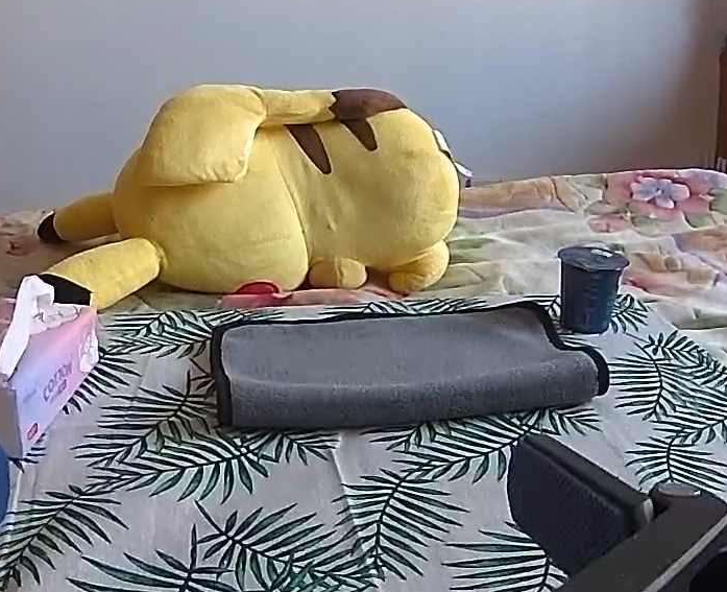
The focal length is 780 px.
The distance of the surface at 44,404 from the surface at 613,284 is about 49.3 cm.
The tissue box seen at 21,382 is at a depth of 46.0 cm.
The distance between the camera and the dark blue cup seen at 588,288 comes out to 68.7 cm.
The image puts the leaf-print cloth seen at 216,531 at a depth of 41.8 cm.
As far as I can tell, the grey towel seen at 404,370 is 59.8 cm from the camera.
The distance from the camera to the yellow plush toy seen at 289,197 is 82.0 cm.
